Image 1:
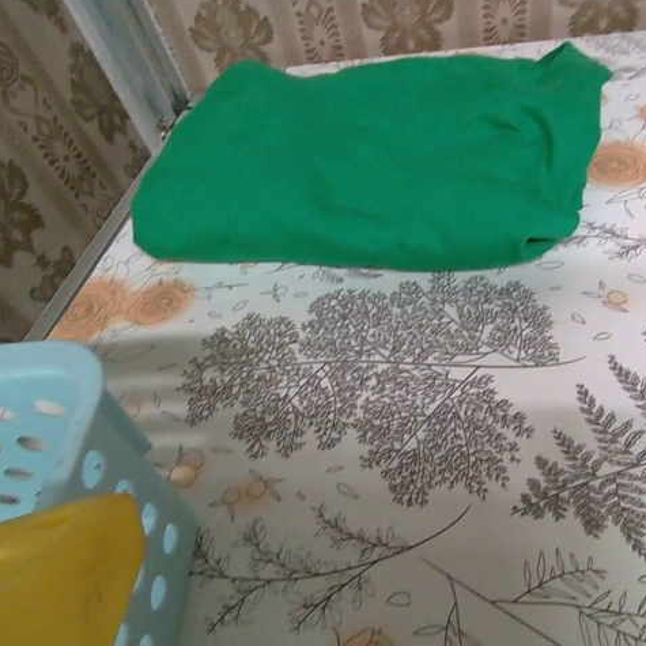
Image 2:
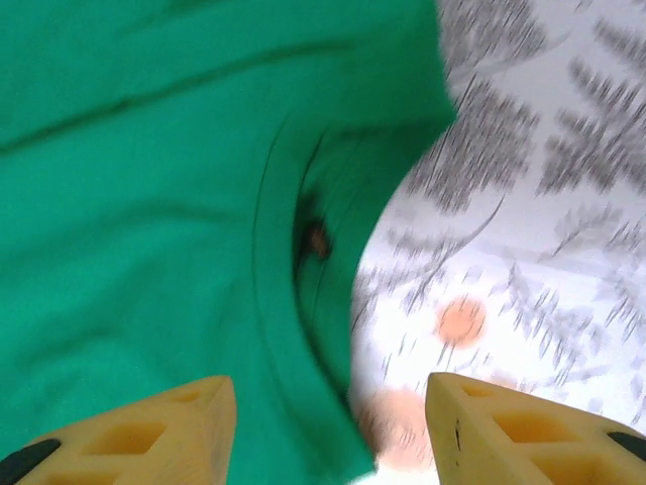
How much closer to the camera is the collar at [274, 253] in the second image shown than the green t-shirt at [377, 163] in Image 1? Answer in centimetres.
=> 5.3 cm
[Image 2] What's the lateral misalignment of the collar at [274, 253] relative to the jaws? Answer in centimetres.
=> 2.5 cm to the left
